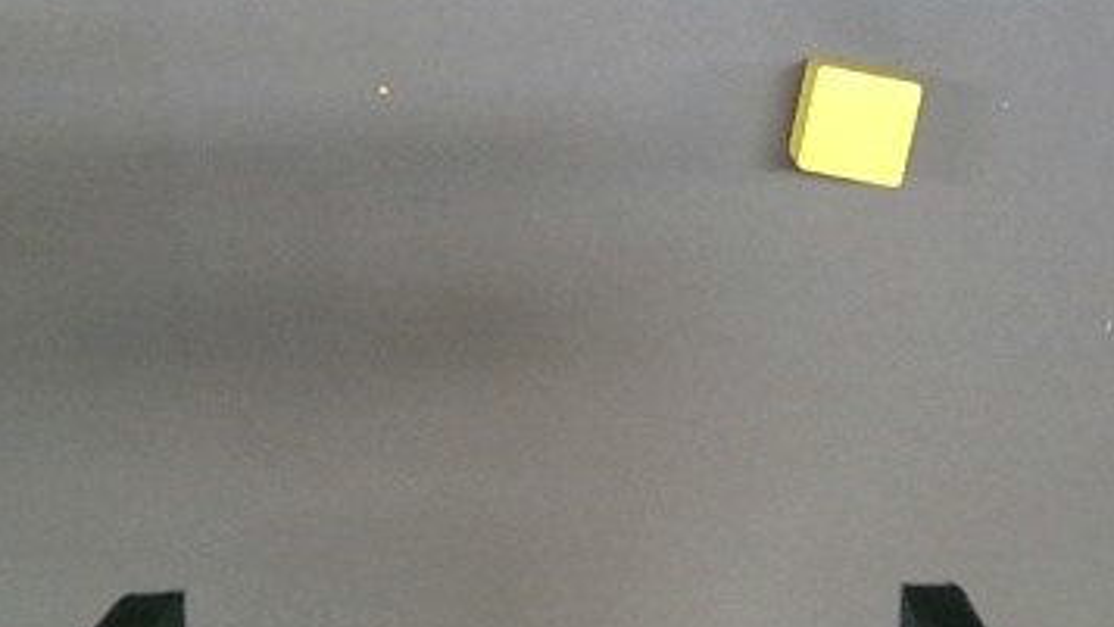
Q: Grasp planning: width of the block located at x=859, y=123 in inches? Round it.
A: About 2 in.
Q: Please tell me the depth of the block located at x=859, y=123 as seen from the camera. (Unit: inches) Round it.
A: About 22 in.
